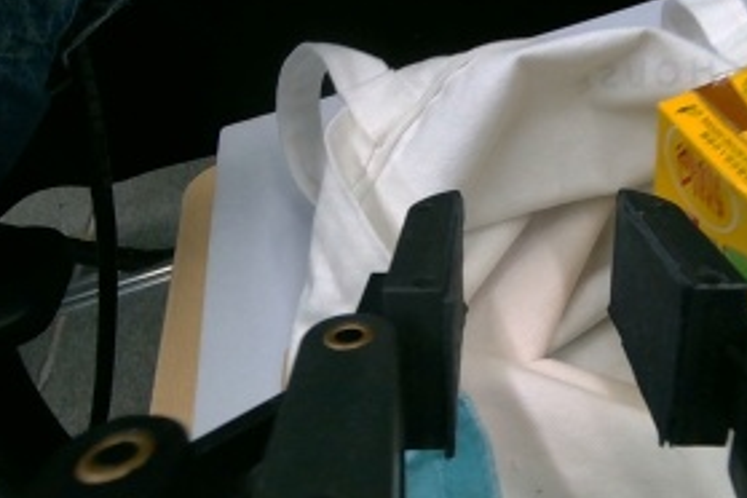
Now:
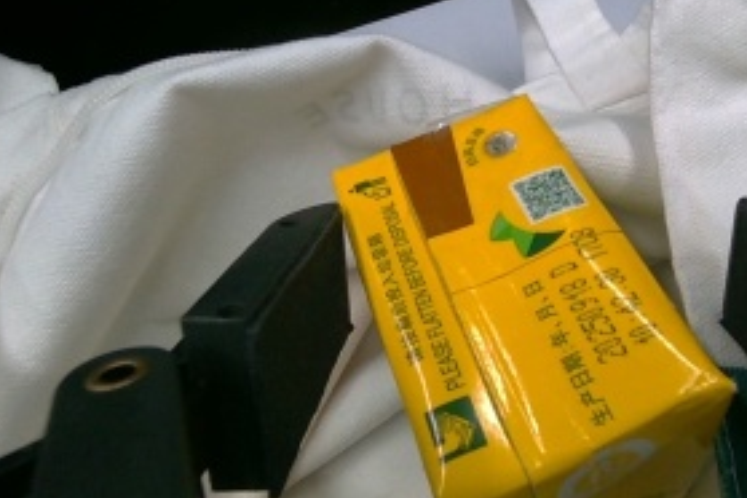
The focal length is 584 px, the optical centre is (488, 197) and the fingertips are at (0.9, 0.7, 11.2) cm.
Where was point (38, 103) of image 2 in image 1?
[388, 75]
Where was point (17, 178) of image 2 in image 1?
[391, 122]
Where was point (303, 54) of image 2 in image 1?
[599, 38]
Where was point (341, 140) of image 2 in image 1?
[595, 103]
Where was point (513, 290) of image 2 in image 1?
out of view
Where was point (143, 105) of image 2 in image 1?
[497, 70]
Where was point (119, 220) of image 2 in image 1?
[475, 145]
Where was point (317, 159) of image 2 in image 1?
[575, 116]
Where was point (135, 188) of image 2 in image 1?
[488, 124]
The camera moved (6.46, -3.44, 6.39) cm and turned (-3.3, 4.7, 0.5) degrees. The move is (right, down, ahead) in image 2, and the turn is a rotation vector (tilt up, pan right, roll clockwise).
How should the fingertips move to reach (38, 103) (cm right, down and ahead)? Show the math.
In image 1: (388, 75)
Lens distortion: small
Corrected for the turn = (388, 75) rotated by (3.3, -4.7, -0.5) degrees = (335, 38)
Shift in x = 335 - 38 = 297 px
Pixels from centre = 335 - 488 = -153 px
Depth = (focal length * move right - pixels from centre * move ahead) / shift = (584 * 6.46 - (-153) * 6.39) / 297 = (3772.64 - (-977.67)) / 297 = 4750.31 / 297 = 16.0 cm
Right of the camera ≈ -12.5 cm
Down from the camera ≈ -2.6 cm
Offset = (right, down, depth) - fingertips = (-12.5, -2.6, 16.0) - (0.9, 0.7, 11.2) = (-13.4, -3.3, 4.8) cm
Between the fingers? no
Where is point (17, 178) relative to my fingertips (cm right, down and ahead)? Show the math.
In image 1: (391, 122)
Lens distortion: small
Corrected for the turn = (391, 122) rotated by (3.3, -4.7, -0.5) degrees = (339, 87)
Shift in x = 339 - 17 = 322 px
Pixels from centre = 339 - 488 = -149 px
Depth = (focal length * move right - pixels from centre * move ahead) / shift = (584 * 6.46 - (-149) * 6.39) / 322 = (3772.64 - (-952.11)) / 322 = 4724.75 / 322 = 14.7 cm
Right of the camera = (x - centre x) * depth / focal length = (17 - 488) * 14.7 / 584 = -11.9 cm
Down from the camera = (y - centre y) * depth / focal length = (178 - 197) * 14.7 / 584 = -0.5 cm
Offset = (right, down, depth) - fingertips = (-11.9, -0.5, 14.7) - (0.9, 0.7, 11.2) = (-12.8, -1.2, 3.5) cm
Between the fingers? no
